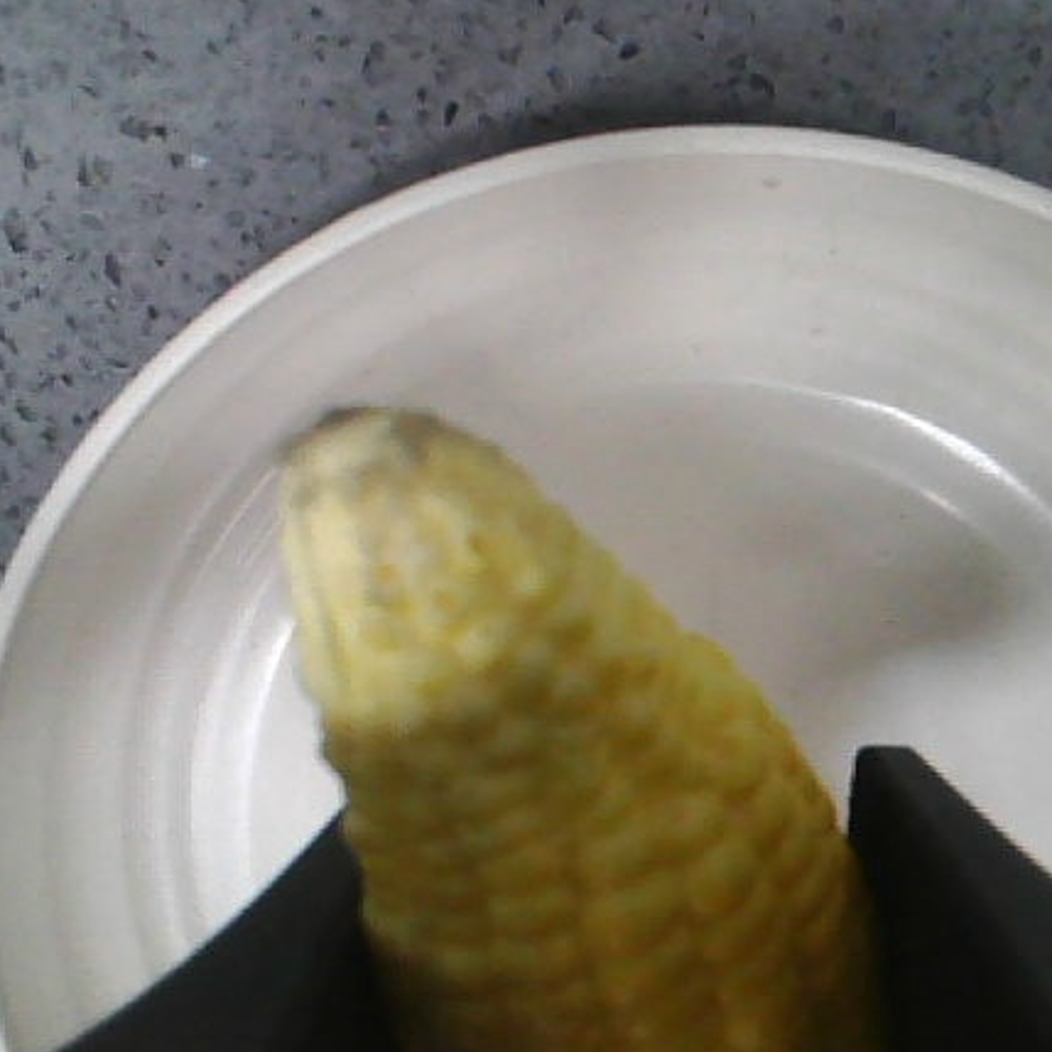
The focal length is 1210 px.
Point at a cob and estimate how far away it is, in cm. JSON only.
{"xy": [619, 908], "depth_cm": 8.6}
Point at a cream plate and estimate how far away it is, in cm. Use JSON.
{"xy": [1016, 511], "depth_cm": 16.7}
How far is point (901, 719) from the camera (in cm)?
17.5
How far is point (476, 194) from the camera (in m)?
0.142
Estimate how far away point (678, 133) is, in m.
0.141
